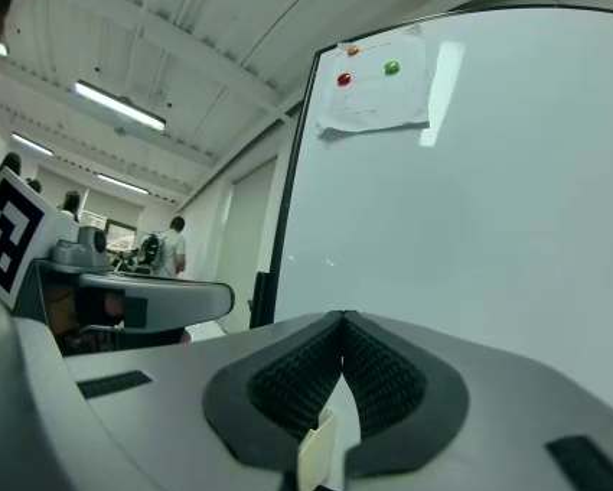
[INFO] the paper sheet at pixel [377, 90] vs the point at [173, 91] nearer: The paper sheet at pixel [377, 90].
[INFO] the point at [267, 35] depth: 1251 mm.
[INFO] the point at [358, 90] distance from lens: 334 mm.
[INFO] the point at [407, 106] depth: 271 mm.
[INFO] the point at [349, 263] camera depth: 282 mm.
